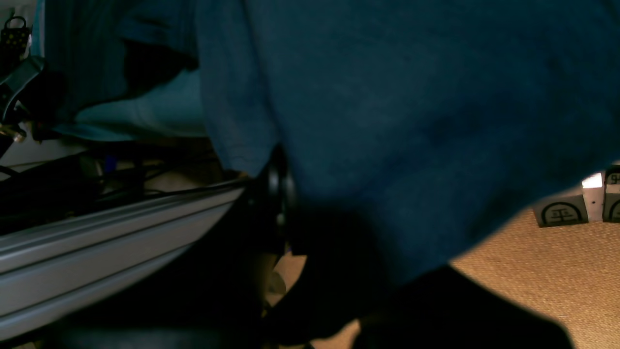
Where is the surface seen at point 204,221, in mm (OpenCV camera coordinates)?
(-108, 48, 273)

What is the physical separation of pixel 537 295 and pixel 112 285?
2.850ft

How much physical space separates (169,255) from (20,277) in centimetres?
9.7

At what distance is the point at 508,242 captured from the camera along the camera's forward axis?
0.686 meters

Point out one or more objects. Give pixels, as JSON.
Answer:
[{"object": "shirt cloth", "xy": [411, 121]}]

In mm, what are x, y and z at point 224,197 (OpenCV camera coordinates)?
(-93, 25, 289)

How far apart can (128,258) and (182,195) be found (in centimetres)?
7.3

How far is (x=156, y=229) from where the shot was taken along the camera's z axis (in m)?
0.241

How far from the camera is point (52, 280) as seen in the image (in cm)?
19.2

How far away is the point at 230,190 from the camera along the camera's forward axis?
29.6 centimetres

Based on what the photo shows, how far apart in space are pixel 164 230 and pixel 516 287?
0.823 meters

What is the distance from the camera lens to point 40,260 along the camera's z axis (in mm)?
187

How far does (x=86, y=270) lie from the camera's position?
0.676 feet

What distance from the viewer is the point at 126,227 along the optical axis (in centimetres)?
22.5

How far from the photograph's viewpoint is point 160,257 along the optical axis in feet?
0.798
